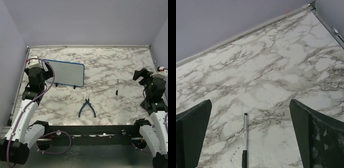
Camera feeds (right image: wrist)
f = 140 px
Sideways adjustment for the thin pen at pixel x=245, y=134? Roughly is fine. left by 2 cm
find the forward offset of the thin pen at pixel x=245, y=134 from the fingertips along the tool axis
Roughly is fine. about 6 cm
